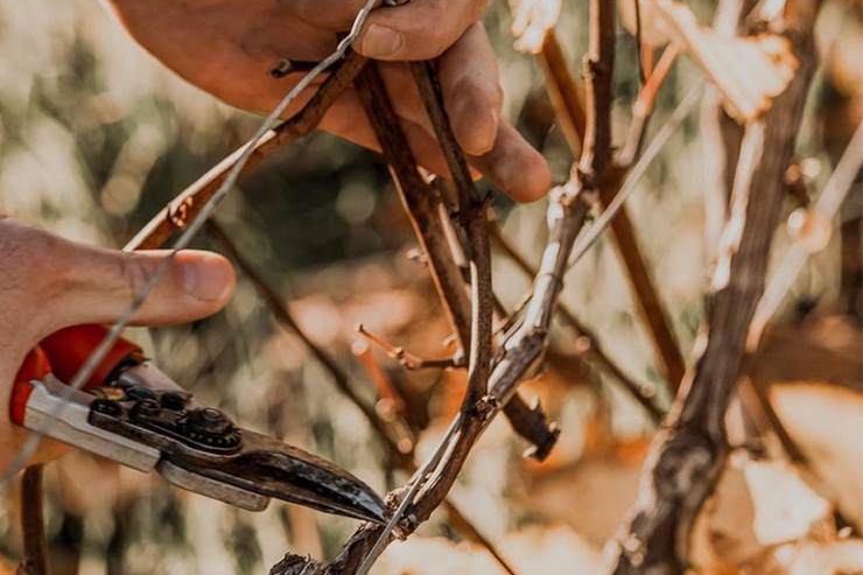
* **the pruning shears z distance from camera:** 66.4 centimetres
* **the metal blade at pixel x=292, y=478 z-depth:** 64.8 centimetres
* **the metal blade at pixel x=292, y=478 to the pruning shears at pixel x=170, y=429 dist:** 4.5 centimetres
